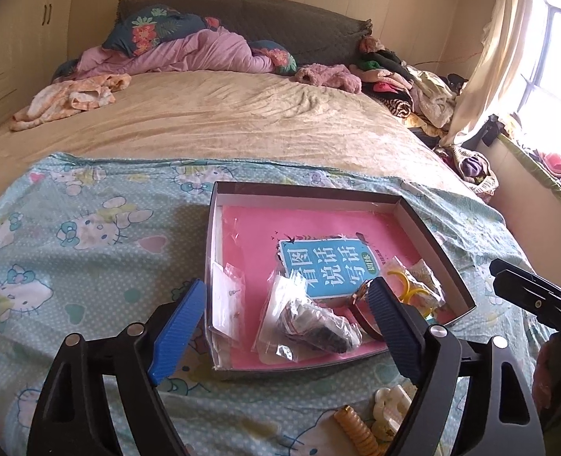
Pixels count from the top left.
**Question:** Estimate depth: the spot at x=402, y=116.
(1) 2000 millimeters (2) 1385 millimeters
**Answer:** (2)

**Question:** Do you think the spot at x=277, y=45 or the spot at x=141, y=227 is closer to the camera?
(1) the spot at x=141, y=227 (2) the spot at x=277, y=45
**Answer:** (1)

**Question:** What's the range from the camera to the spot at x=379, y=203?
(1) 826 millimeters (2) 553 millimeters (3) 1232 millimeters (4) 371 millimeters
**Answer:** (4)

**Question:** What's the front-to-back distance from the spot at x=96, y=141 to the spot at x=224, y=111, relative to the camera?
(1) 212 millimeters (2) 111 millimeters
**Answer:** (1)

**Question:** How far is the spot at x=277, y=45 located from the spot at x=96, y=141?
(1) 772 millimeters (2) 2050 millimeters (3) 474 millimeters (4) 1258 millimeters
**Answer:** (4)

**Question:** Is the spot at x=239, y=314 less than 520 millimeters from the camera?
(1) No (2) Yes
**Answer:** (2)

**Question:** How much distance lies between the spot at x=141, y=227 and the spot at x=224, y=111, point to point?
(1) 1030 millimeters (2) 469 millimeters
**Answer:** (2)

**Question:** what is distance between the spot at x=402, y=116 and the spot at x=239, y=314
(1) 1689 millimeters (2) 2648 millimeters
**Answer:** (1)

